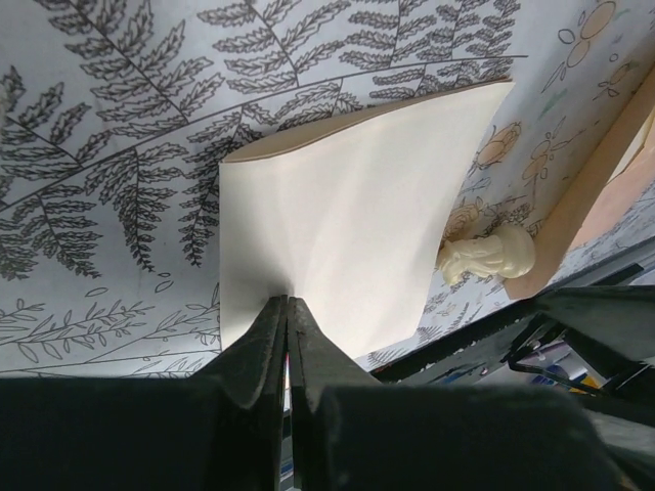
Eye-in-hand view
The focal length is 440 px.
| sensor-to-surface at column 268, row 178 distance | 10.5 centimeters |
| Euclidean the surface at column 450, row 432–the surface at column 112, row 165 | 7.5 centimeters |
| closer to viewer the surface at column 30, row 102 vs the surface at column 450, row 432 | the surface at column 450, row 432 |
